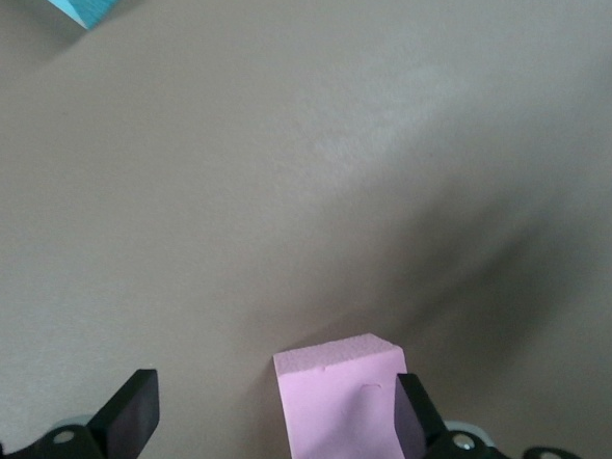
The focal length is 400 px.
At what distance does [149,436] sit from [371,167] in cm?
19.0

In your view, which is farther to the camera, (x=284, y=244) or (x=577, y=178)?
(x=577, y=178)

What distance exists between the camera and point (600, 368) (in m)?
0.255

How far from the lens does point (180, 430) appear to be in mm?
224

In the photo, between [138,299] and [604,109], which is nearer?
[138,299]

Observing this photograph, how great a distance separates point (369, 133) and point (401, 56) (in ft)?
0.192

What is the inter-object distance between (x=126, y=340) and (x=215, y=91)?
0.520ft

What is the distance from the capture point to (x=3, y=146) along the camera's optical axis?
234 millimetres

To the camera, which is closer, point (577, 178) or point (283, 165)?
point (283, 165)

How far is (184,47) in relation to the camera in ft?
0.834

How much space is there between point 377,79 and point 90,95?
0.589 ft

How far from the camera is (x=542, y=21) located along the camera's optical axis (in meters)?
0.284

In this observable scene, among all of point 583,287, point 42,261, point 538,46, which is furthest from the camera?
point 538,46

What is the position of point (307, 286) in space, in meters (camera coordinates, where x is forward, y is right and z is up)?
(0.243, 0.001, -0.034)

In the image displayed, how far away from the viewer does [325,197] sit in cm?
25.1

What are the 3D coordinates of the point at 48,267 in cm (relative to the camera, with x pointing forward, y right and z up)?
(22.8, -14.8, -2.2)

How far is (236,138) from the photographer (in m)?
0.250

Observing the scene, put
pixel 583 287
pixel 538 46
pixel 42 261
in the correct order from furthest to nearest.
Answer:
pixel 538 46 → pixel 583 287 → pixel 42 261

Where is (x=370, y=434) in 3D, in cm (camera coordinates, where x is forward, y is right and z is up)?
(17.8, 2.9, -9.3)

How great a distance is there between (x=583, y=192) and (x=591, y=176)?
0.045 feet

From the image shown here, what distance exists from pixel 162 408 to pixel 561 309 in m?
0.254

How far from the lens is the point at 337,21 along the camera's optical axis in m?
0.268

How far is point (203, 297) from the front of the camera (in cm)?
23.5
